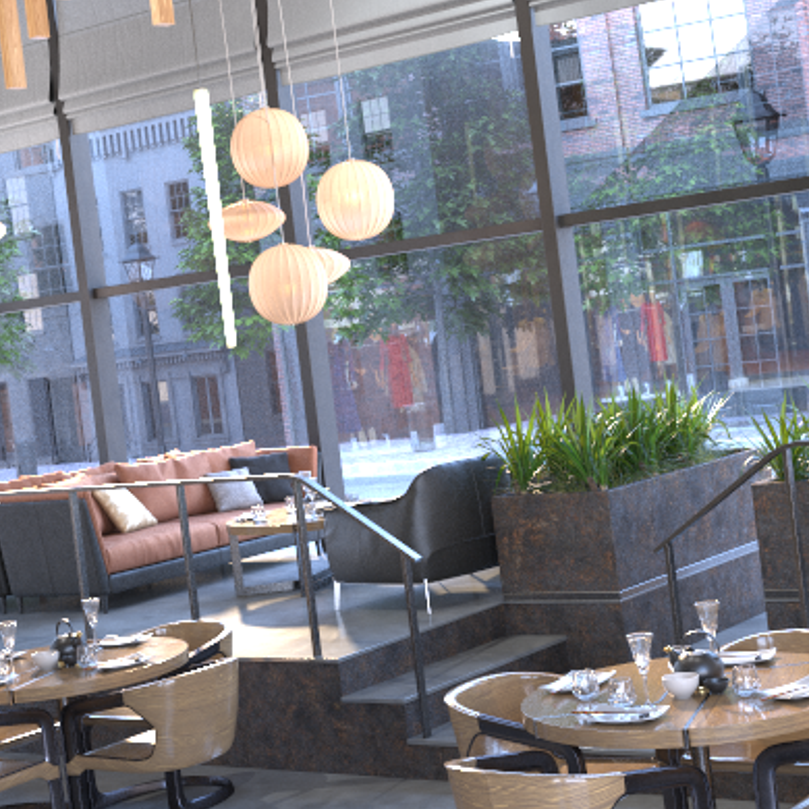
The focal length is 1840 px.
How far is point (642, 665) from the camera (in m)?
5.613
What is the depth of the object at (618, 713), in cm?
555.7
